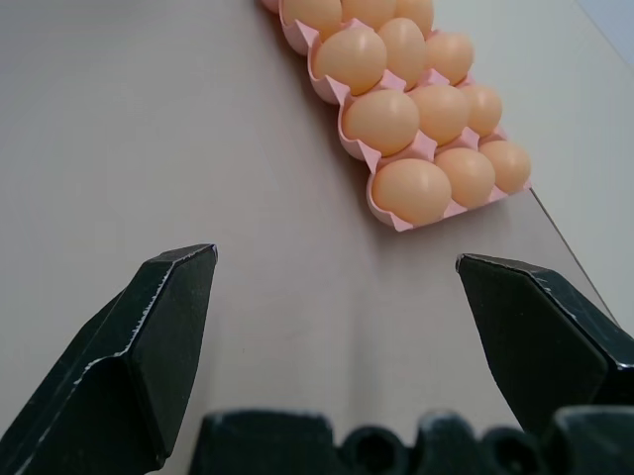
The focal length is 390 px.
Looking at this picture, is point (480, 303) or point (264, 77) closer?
point (480, 303)

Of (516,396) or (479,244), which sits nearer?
(516,396)

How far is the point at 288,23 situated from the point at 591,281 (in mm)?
297

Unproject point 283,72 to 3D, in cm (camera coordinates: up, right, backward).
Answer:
(11.7, -2.0, -27.6)

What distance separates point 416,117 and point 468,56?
0.335 feet

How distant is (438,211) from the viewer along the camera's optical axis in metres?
0.221

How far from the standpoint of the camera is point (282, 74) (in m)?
0.275

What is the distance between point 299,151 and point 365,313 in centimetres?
10.9

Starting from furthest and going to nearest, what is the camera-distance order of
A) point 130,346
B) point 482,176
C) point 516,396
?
point 482,176 > point 516,396 > point 130,346

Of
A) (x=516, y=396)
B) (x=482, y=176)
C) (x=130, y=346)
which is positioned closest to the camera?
(x=130, y=346)

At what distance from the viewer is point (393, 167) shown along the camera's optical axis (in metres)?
0.225

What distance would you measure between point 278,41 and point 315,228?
15.6cm

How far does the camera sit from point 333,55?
23.8cm

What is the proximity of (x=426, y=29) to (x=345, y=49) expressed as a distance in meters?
0.100

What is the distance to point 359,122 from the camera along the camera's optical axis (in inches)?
9.09

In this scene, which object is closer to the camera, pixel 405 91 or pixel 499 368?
pixel 499 368

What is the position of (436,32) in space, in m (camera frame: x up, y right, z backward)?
(0.158, 0.096, -0.299)

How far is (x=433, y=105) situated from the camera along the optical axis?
0.249 m

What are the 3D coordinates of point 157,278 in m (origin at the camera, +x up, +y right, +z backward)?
(-0.008, -0.028, -0.070)

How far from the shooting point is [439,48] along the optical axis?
28.7 cm

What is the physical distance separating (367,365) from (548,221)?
216 mm

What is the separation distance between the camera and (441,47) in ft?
0.943

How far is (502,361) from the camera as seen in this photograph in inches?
3.29
